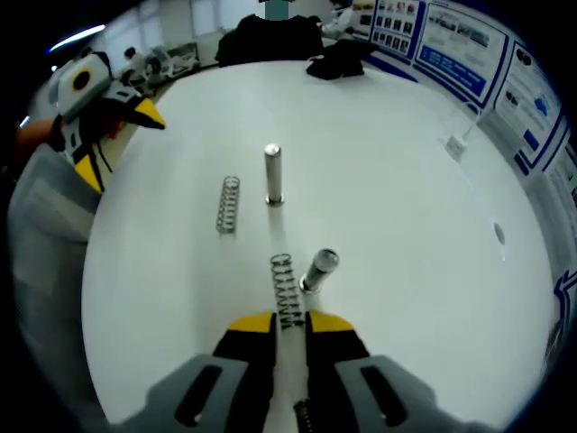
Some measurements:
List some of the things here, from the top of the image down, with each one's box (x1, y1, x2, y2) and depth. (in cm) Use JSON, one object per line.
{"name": "silver metal pin", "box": [264, 143, 284, 207], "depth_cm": 11.8}
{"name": "silver metal pin", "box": [299, 249, 339, 294], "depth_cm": 8.3}

